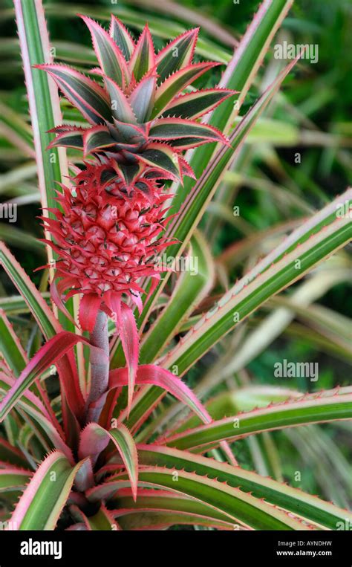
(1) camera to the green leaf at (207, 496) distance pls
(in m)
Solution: 0.677 m.
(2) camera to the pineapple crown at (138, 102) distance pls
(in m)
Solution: 0.617 m.
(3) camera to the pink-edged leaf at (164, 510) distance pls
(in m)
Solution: 0.723 m.
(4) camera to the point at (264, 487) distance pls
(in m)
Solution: 0.695 m.
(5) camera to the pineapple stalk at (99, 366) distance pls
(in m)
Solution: 0.690 m.
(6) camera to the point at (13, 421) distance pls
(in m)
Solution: 0.818 m.
